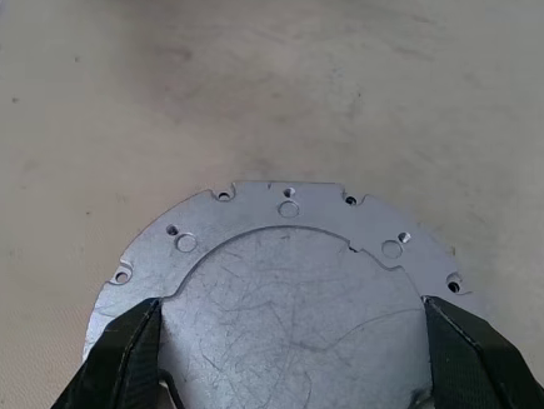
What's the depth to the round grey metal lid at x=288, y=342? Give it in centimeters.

9.7 centimeters

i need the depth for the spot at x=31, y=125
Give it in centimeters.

18.5 centimeters

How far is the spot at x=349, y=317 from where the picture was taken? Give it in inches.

4.0 inches

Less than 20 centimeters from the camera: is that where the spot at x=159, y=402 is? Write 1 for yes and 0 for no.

1

